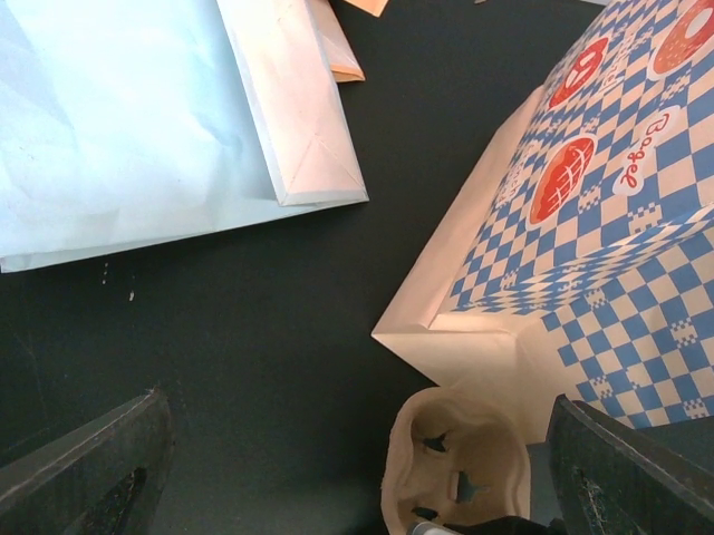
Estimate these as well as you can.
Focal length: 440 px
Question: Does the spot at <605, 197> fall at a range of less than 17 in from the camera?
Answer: yes

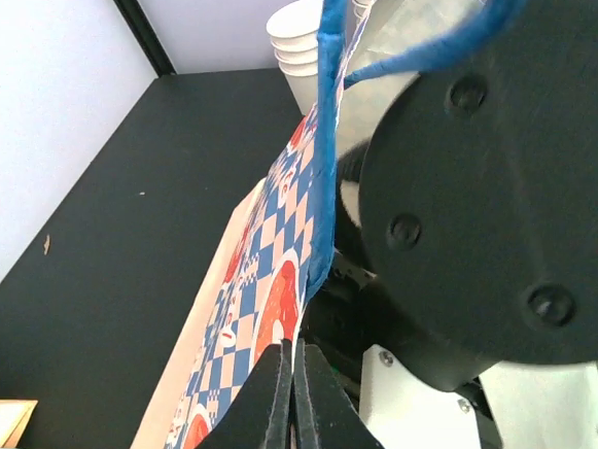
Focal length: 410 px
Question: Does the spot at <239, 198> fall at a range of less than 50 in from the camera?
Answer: yes

